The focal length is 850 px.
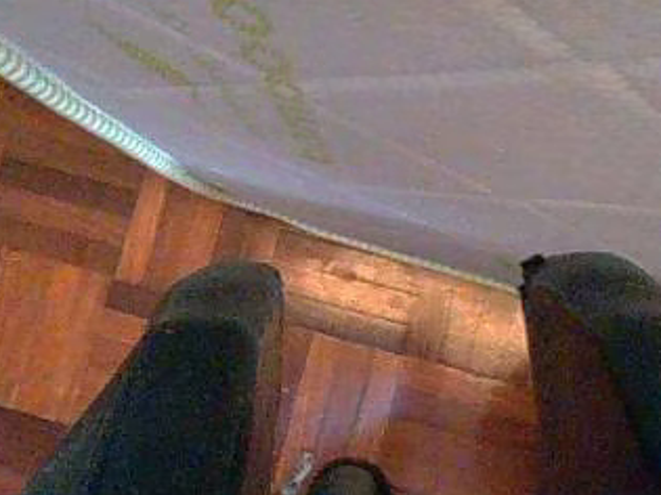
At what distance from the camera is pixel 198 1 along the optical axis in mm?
204

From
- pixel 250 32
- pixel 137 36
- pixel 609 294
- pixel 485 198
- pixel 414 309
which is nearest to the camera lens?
pixel 609 294

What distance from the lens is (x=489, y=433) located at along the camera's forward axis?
2.192ft

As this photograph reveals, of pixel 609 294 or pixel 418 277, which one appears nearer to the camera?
pixel 609 294

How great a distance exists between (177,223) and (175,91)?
0.414 meters

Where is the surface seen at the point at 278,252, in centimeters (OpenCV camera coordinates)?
(-4.2, 0.4, 70.2)

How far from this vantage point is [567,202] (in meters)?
0.282

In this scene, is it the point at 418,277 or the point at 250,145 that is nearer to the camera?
the point at 250,145

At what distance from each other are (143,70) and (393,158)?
0.091 metres

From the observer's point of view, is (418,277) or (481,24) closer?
(481,24)

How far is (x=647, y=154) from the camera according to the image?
204mm

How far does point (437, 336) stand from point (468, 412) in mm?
64

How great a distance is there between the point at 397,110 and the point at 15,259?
56.9 centimetres

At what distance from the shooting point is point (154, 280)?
0.712 m

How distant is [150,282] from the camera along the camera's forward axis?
0.712 meters

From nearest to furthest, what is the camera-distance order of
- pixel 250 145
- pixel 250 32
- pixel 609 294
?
pixel 609 294 → pixel 250 32 → pixel 250 145

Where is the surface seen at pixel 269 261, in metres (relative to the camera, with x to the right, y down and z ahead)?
(-0.049, 0.011, 0.702)

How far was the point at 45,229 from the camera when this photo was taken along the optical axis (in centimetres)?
72.9

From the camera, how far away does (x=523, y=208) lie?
1.021ft

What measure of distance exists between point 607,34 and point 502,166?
115 millimetres

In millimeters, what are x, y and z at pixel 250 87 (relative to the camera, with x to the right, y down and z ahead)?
(-25, -50, 267)

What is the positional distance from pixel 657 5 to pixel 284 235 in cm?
57.9

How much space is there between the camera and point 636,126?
0.187m
